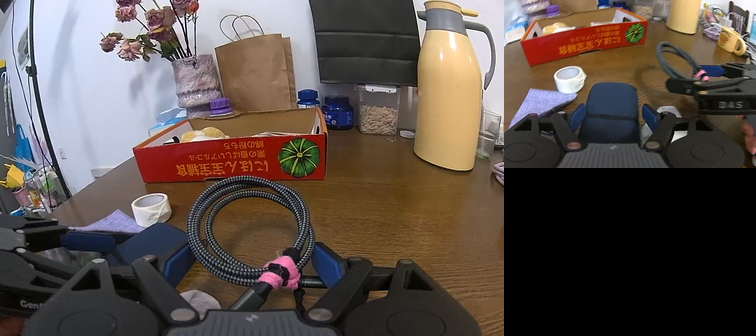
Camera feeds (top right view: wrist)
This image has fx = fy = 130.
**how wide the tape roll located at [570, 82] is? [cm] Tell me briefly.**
Probably around 5.5 cm.

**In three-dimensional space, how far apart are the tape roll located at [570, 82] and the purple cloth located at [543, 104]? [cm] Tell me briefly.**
approx 5.9 cm

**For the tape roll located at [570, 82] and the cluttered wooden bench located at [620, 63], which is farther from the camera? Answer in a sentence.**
The cluttered wooden bench sits farther back.

